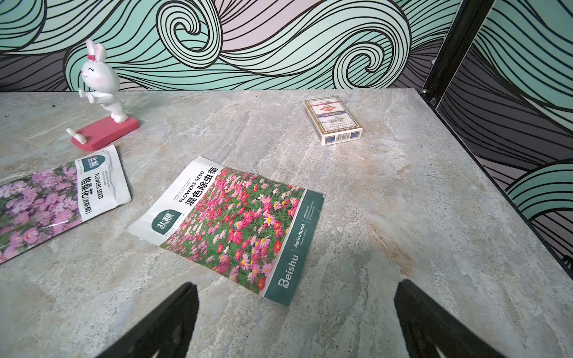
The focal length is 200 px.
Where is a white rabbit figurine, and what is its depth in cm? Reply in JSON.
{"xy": [100, 77], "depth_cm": 26.4}
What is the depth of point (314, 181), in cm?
24.6
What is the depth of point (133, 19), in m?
0.349
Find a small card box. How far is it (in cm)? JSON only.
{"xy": [335, 124], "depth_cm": 29.2}
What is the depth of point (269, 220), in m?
0.210
